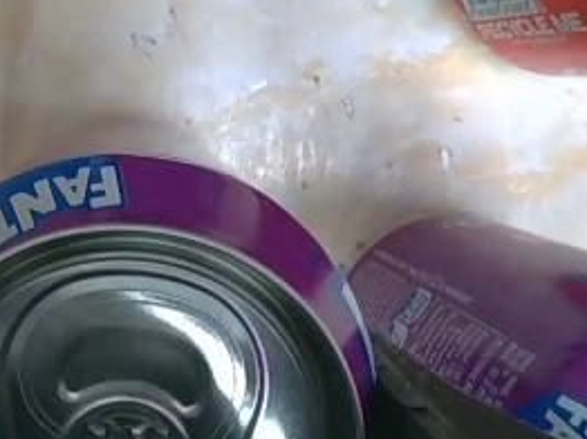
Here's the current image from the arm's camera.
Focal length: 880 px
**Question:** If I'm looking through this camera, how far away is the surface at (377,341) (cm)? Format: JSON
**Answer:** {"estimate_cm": 13.4}

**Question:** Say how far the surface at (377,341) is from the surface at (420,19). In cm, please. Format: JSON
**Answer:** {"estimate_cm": 12.1}

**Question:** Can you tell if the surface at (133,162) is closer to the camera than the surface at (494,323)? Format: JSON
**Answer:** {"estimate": true}

